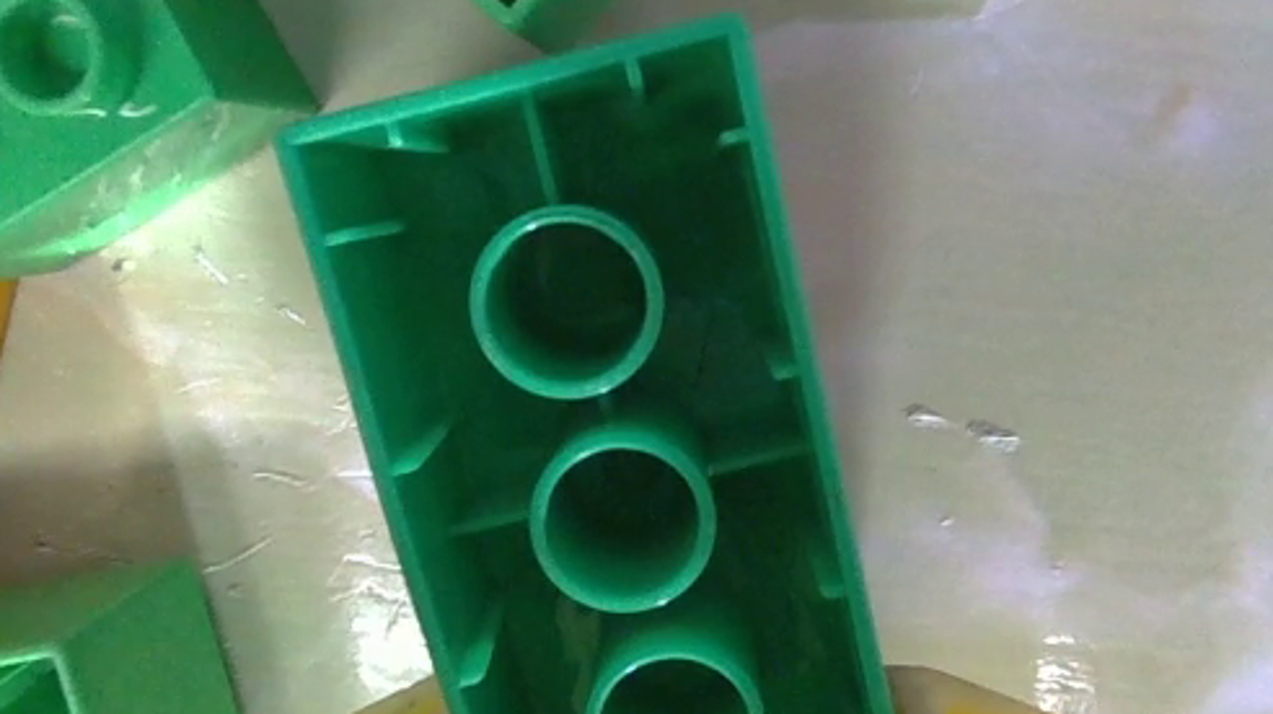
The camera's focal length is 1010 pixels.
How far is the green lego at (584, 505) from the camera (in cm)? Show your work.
Real size ≈ 3.1 cm
Edges: (400, 548), (834, 449)
Size in pixels = √((834 - 400)² + (548 - 449)²) = 445 px
Depth = focal length × real size / size in pixels = 1010 × 3.1 / 445 = 7.0 cm
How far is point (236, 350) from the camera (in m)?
0.098
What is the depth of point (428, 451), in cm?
7.3
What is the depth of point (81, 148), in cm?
7.6
